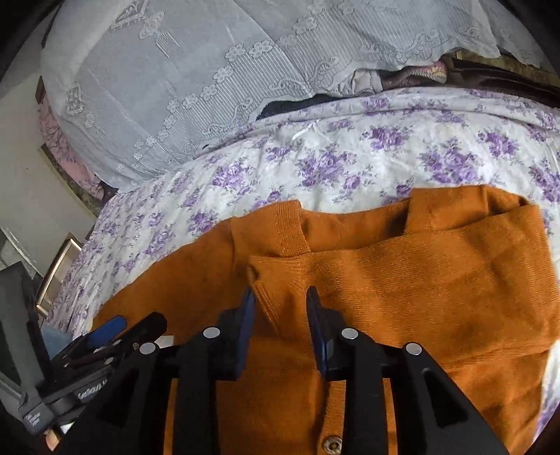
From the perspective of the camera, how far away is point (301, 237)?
188mm

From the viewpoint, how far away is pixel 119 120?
48.9 cm

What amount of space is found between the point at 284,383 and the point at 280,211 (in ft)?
0.493

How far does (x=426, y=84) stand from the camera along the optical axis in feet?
0.907

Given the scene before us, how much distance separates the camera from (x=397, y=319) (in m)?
0.113

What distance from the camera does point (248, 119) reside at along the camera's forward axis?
481 mm

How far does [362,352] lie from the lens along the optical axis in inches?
2.63

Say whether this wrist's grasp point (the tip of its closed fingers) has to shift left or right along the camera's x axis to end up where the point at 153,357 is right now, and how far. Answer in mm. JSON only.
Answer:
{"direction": "left", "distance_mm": 48}

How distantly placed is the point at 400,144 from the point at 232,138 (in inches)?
14.58

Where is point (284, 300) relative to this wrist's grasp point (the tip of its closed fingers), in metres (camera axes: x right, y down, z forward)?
(0.001, 0.008, 0.022)

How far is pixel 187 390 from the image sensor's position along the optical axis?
0.157 feet

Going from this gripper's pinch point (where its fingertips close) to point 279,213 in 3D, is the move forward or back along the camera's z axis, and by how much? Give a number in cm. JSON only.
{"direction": "forward", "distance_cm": 7.8}

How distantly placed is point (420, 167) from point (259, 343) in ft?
0.769

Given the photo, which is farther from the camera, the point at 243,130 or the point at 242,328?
the point at 243,130

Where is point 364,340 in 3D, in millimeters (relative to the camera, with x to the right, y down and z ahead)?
(32, 40, 74)

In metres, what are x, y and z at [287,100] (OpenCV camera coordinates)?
(0.015, -0.320, 0.427)

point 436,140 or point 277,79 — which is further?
point 277,79

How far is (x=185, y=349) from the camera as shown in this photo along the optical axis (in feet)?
0.226

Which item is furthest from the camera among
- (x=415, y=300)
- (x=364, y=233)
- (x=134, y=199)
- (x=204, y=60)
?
(x=134, y=199)

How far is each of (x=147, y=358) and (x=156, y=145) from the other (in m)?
0.727

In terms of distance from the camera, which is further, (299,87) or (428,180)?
(299,87)

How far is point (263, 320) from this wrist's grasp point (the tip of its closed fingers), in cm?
4.0

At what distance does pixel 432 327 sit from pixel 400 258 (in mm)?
54

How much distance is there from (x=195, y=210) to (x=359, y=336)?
308 mm

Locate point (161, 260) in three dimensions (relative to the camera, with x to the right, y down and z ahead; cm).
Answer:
(-16.4, 3.0, 26.2)

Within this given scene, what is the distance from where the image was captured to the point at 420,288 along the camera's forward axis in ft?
0.386

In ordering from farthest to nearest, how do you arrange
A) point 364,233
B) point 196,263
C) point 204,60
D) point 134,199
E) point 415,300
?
1. point 134,199
2. point 204,60
3. point 196,263
4. point 364,233
5. point 415,300
